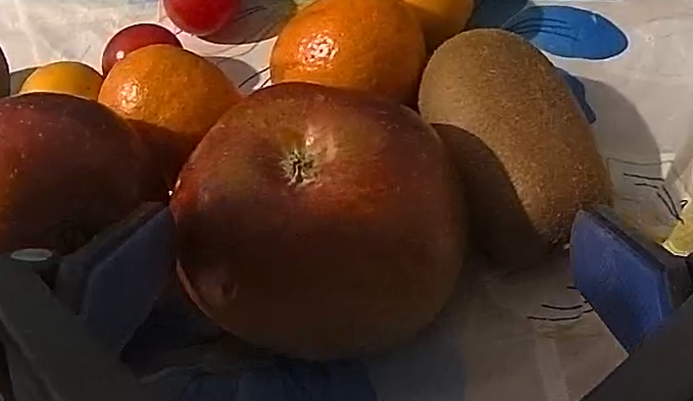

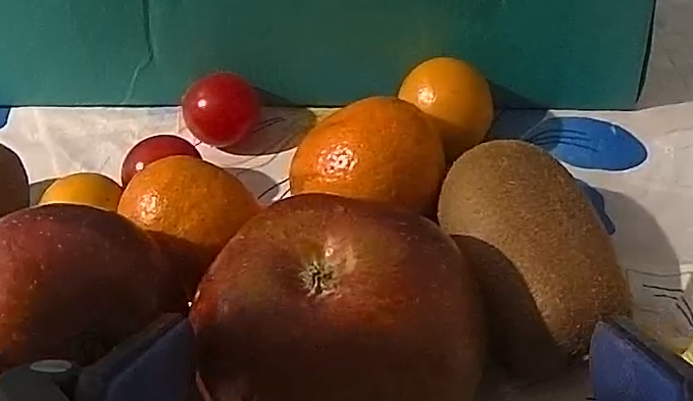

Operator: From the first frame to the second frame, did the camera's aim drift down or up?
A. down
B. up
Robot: B
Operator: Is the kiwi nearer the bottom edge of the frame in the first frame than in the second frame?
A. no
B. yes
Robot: A
